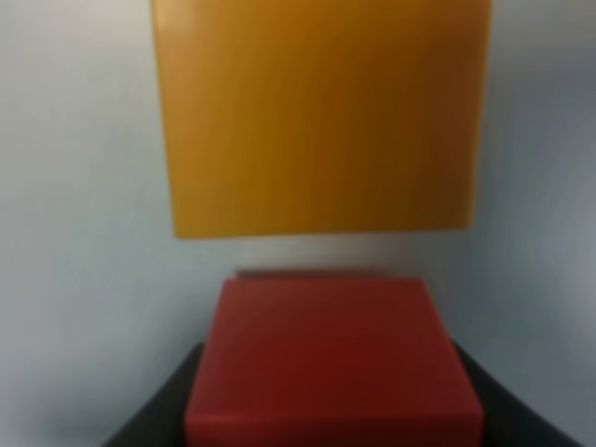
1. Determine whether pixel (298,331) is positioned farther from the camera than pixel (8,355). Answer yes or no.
No
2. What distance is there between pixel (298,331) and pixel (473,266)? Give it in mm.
Close to 46 mm.
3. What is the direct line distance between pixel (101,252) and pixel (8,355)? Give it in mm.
33 mm or so.
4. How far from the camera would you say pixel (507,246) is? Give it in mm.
About 127 mm from the camera.
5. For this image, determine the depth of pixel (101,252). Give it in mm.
122 mm.
